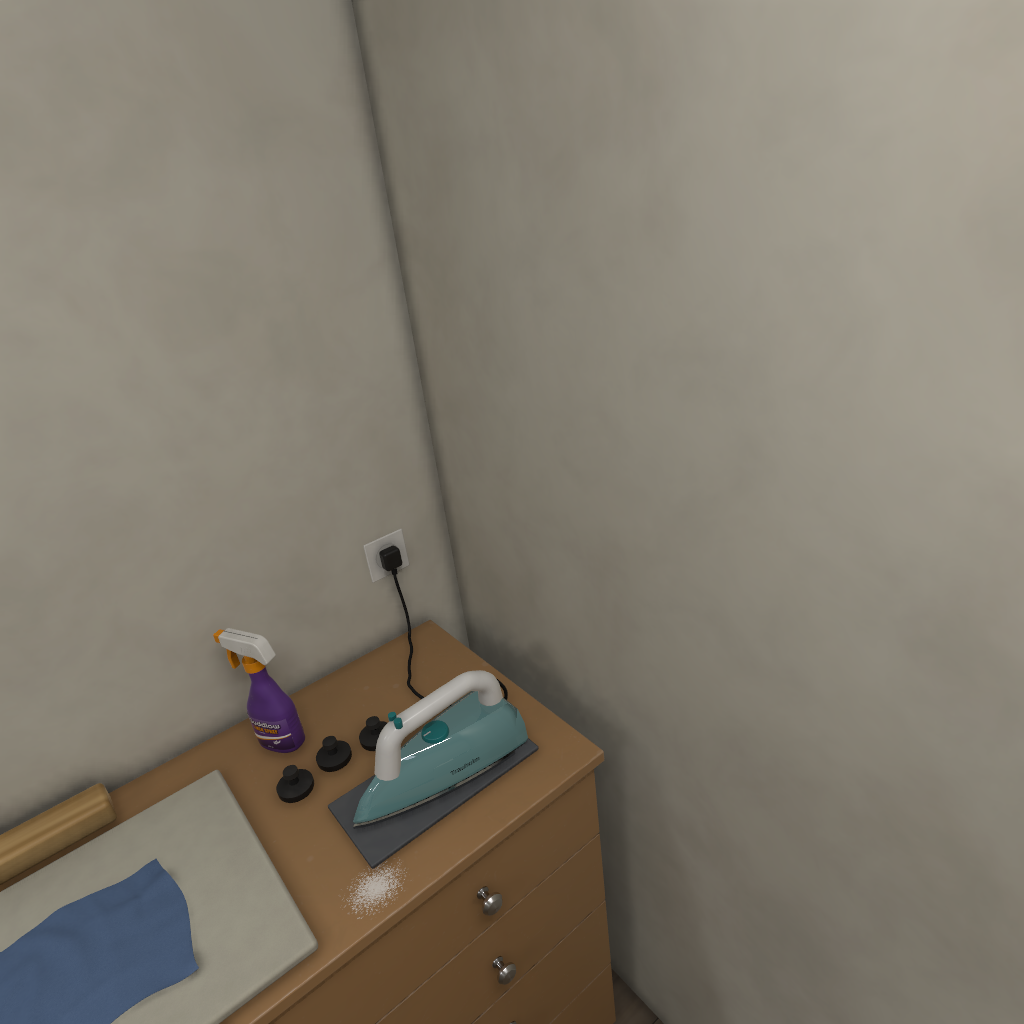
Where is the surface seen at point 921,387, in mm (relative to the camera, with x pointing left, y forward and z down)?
(-346, 595, -105)

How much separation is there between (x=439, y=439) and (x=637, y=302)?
0.58 m

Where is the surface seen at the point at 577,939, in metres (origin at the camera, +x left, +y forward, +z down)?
(-0.115, 1.242, 0.754)

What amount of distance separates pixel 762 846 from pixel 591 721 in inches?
13.59

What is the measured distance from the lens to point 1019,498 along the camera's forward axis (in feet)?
1.86

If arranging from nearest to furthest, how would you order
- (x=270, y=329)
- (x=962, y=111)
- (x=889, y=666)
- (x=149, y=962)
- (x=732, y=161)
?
(x=962, y=111) < (x=732, y=161) < (x=889, y=666) < (x=149, y=962) < (x=270, y=329)

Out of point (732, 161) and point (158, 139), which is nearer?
point (732, 161)

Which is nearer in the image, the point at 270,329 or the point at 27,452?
the point at 27,452

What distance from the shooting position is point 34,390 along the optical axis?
0.91 m

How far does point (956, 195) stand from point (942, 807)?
1.962ft

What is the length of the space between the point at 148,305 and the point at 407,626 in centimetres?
74.7

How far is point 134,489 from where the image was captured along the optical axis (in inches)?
40.30

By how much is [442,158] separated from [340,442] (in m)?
0.48

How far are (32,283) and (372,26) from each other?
578 mm

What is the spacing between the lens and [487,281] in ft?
3.30

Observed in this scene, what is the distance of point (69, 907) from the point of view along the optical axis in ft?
3.08

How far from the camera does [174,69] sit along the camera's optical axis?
902 mm

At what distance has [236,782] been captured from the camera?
44.11 inches

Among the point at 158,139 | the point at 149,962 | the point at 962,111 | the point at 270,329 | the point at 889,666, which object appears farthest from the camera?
the point at 270,329

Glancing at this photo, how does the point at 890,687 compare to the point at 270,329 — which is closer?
the point at 890,687

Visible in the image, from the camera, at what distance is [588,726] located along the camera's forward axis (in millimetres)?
1267

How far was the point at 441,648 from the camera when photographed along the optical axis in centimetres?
136.0

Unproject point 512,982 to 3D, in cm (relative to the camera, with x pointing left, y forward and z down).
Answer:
(-0.1, 114.9, 76.7)
